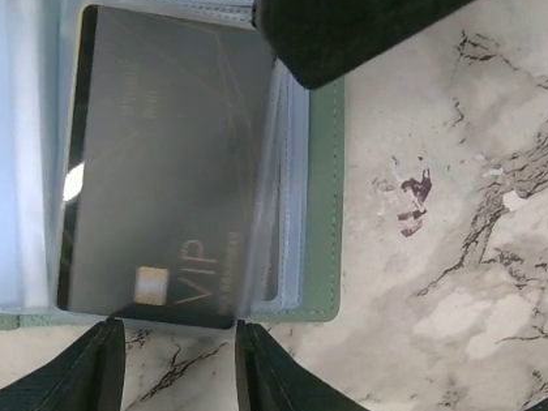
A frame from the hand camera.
The grey credit card at pixel (170, 97) measures 5cm across.
